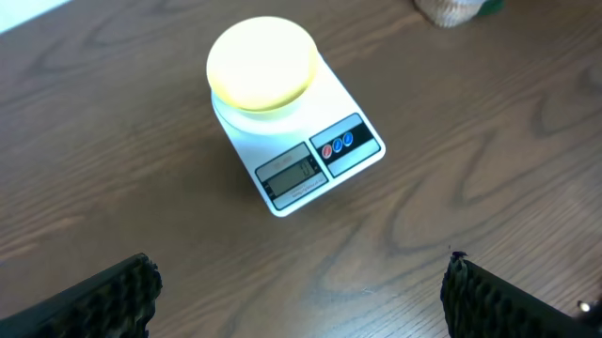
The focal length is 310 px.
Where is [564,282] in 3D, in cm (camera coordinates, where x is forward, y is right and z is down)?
(31.5, 27.2, 11.8)

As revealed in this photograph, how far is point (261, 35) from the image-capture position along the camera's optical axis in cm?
34.9

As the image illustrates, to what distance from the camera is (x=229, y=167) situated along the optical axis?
1.231 ft

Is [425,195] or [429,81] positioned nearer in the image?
[425,195]

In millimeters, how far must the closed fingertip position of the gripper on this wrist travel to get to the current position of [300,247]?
251

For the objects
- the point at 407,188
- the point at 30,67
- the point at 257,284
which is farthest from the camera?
the point at 30,67

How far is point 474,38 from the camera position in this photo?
41.6 cm

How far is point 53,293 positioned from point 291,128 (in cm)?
32.6

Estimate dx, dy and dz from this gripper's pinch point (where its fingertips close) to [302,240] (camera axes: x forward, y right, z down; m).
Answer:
(0.248, 0.000, 0.047)

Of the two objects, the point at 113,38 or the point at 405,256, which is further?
the point at 113,38

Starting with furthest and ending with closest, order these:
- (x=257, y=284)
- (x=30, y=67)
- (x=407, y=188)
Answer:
(x=30, y=67)
(x=407, y=188)
(x=257, y=284)

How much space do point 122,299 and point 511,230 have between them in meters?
0.378

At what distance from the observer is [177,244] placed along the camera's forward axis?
13.74 inches

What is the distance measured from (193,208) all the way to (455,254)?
0.301 m

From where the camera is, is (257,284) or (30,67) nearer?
(257,284)

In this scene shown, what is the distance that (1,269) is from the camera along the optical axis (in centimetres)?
35.0

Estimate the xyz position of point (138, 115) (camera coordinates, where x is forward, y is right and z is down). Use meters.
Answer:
(0.406, -0.220, -0.071)

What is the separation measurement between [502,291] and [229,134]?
329 mm

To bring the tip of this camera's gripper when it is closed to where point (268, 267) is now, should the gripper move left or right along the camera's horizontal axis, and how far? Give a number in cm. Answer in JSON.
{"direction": "left", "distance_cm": 3.8}

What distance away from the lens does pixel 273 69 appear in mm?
365

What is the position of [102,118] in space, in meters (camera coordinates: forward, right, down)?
(0.407, -0.271, -0.068)

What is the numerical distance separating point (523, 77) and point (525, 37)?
0.216 feet

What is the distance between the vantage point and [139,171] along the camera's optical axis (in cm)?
38.0

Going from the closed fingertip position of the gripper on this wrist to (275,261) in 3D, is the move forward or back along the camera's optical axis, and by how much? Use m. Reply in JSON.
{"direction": "forward", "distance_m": 0.242}

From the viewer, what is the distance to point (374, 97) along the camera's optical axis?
0.395 meters

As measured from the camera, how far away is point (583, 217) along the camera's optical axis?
1.096 ft
